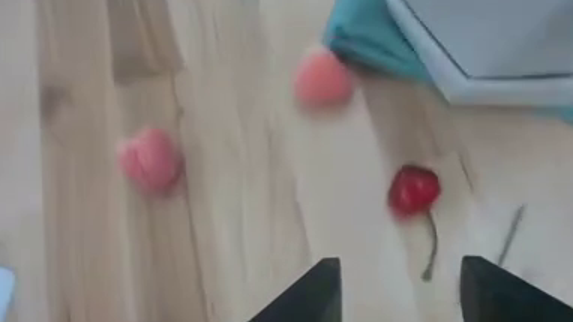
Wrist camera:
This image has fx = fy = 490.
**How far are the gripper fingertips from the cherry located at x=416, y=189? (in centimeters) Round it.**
11 centimeters.

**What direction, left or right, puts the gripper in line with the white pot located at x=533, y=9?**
Right.

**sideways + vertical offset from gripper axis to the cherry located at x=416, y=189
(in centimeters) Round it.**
2 centimeters right, then 2 centimeters down.

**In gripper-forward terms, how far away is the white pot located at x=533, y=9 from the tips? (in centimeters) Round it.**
9 centimeters.

